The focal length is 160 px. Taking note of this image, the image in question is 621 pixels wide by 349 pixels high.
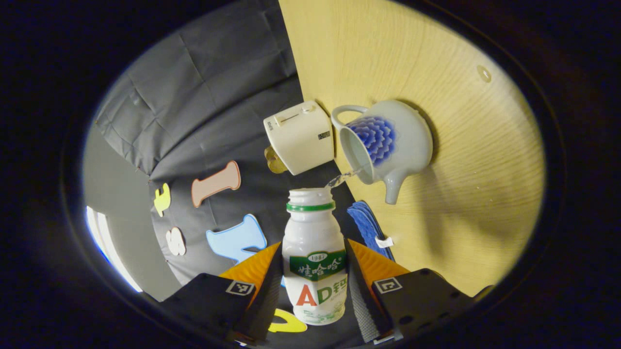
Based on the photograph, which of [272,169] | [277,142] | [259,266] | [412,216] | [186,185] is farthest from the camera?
[186,185]

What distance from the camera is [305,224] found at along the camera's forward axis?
10.8cm

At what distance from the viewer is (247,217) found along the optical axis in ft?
1.777

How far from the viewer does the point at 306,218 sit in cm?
10.8

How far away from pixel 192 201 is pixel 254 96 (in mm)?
622

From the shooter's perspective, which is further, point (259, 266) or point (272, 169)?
point (272, 169)

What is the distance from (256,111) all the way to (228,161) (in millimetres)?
280

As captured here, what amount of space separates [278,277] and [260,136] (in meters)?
0.590

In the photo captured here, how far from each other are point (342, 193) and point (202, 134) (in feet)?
2.189

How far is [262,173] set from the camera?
1.900 feet

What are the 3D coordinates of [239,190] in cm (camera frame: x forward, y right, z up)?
(57.5, -28.9, -6.0)

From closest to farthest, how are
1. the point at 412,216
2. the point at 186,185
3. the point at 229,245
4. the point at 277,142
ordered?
1. the point at 412,216
2. the point at 277,142
3. the point at 229,245
4. the point at 186,185

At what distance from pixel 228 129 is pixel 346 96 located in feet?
1.713

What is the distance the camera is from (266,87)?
1.594 feet

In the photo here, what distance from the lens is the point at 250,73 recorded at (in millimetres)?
450

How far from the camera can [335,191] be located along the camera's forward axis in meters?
0.537

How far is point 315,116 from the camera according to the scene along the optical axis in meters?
0.332

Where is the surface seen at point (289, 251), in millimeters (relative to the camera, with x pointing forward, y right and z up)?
(104, -16, -64)

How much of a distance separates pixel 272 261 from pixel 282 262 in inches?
0.51

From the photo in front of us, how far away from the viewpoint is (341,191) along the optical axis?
1.751 feet

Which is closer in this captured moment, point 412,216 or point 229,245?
point 412,216

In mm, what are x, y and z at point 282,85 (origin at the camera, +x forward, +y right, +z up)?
(496, -111, 402)
